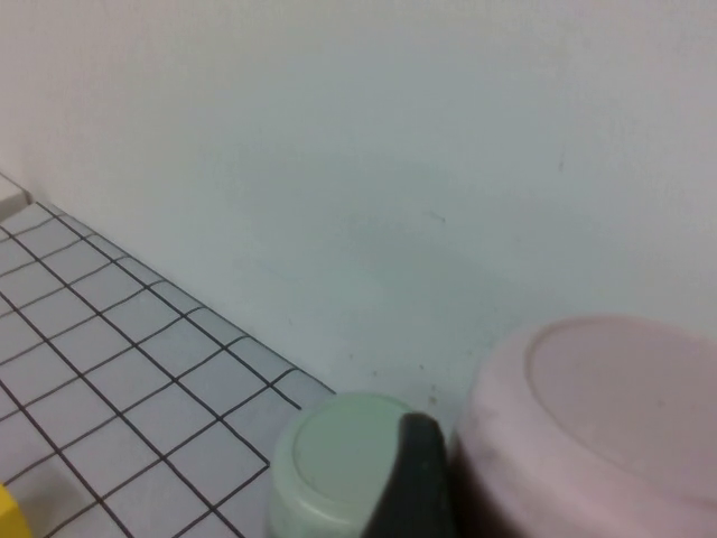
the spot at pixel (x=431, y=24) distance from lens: 28.3 centimetres
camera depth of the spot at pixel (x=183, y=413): 44.3 centimetres
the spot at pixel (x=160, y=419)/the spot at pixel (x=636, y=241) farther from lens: the spot at pixel (x=160, y=419)
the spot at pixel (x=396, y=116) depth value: 31.9 centimetres
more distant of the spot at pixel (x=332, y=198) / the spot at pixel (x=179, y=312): the spot at pixel (x=179, y=312)
